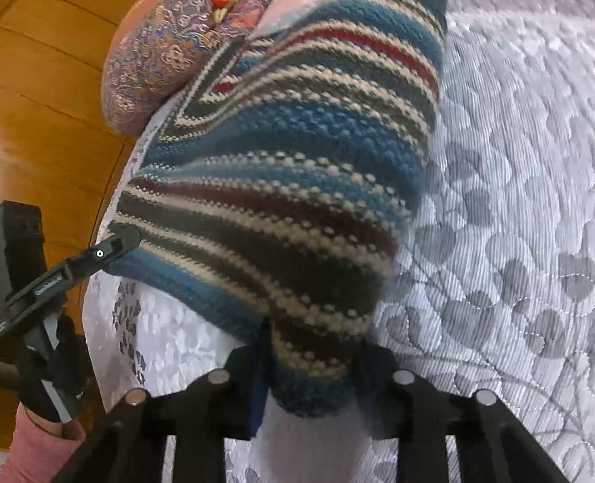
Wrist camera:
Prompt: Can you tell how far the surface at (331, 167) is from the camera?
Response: 9.5 centimetres

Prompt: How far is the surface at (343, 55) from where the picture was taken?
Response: 10.6 centimetres

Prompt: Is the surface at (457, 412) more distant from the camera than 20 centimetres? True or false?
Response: false

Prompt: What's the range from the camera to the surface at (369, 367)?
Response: 8.4 centimetres

